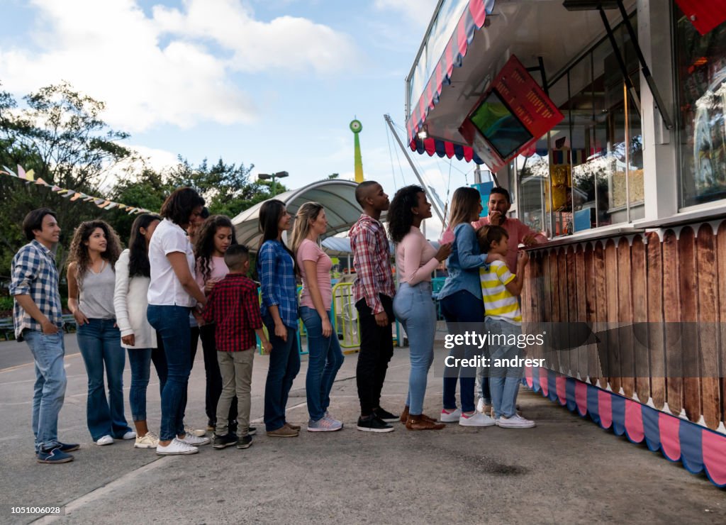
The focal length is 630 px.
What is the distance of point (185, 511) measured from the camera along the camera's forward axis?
334cm

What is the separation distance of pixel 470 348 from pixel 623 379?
45.2 inches

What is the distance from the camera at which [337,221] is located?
705 inches

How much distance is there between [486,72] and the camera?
632 centimetres

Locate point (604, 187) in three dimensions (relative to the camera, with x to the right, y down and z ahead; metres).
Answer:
(2.07, -0.64, 5.35)

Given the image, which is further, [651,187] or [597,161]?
[597,161]

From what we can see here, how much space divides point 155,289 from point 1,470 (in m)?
1.62

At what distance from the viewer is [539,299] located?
6.05 meters

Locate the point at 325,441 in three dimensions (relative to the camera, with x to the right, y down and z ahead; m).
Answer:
(-0.29, 1.36, 4.73)

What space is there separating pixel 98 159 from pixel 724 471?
31.9 metres

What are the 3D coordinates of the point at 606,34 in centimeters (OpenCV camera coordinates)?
(208, -195, 534)

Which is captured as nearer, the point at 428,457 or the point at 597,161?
the point at 428,457

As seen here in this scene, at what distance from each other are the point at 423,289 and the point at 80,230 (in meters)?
2.81

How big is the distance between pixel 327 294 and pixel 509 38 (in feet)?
9.01

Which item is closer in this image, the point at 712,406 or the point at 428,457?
the point at 712,406

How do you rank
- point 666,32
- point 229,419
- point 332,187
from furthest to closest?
point 332,187 > point 229,419 > point 666,32

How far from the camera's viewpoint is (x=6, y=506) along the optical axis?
3549mm

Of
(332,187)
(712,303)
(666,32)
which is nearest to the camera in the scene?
(712,303)

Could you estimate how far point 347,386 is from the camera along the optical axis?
755 centimetres

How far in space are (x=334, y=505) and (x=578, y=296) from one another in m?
2.74

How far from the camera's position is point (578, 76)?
6027 millimetres

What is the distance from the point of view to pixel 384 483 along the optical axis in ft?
12.0

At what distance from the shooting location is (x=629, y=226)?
425cm
